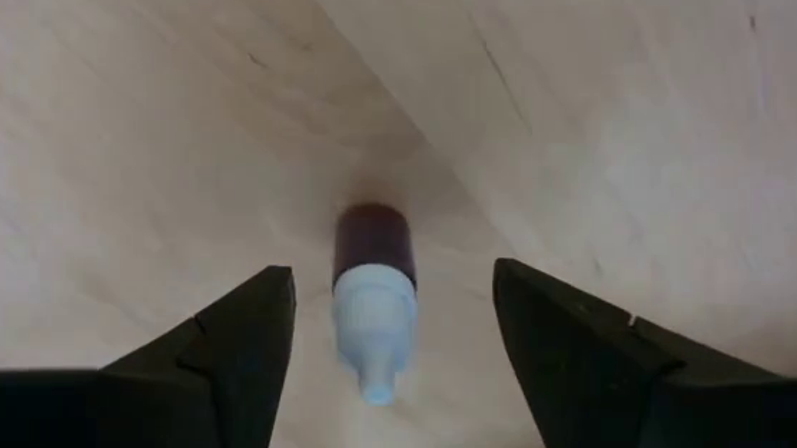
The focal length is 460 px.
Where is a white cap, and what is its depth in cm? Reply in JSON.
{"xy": [372, 292], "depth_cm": 9.5}
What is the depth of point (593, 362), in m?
0.07
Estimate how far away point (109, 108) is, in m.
0.10
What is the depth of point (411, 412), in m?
0.15
